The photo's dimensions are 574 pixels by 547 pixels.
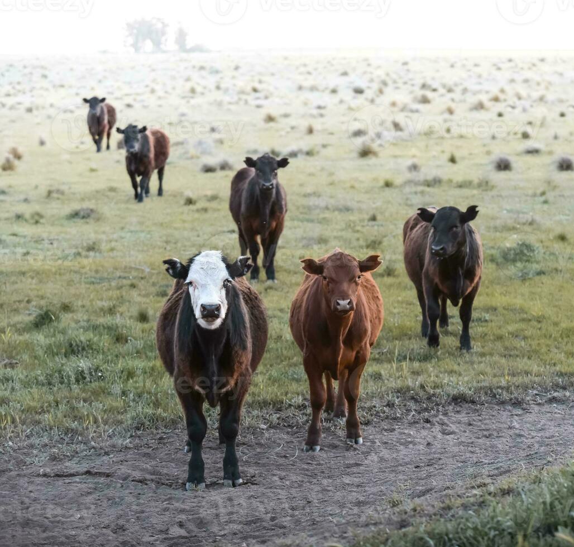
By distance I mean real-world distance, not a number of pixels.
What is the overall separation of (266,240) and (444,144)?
15329mm

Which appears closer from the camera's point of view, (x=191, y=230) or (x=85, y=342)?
(x=85, y=342)

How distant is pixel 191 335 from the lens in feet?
19.3

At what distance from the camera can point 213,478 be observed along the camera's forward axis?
20.0 feet

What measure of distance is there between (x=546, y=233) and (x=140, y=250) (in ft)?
25.0

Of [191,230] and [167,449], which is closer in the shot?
[167,449]

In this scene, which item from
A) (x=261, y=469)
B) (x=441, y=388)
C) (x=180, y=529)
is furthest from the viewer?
(x=441, y=388)

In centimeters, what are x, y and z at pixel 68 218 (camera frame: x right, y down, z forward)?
(-491, -124, 1777)

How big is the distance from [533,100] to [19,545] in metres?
35.7

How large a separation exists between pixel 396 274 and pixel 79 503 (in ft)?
26.2

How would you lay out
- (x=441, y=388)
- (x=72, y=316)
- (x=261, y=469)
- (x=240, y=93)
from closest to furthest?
(x=261, y=469) < (x=441, y=388) < (x=72, y=316) < (x=240, y=93)

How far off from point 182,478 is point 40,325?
4700mm

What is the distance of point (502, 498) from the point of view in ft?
14.3

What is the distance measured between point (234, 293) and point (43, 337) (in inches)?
164

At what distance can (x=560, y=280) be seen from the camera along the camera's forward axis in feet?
39.5

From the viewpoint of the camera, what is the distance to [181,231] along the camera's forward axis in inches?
630

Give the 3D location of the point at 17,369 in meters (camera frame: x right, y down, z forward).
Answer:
(-2.87, 1.02, 8.41)

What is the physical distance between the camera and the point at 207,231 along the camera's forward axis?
52.1 feet

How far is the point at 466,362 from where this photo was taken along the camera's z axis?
28.8ft

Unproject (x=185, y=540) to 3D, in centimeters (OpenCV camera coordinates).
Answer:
(-64, 170, 502)

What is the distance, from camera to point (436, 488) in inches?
206

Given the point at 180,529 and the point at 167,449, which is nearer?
the point at 180,529

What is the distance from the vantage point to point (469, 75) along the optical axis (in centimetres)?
4828
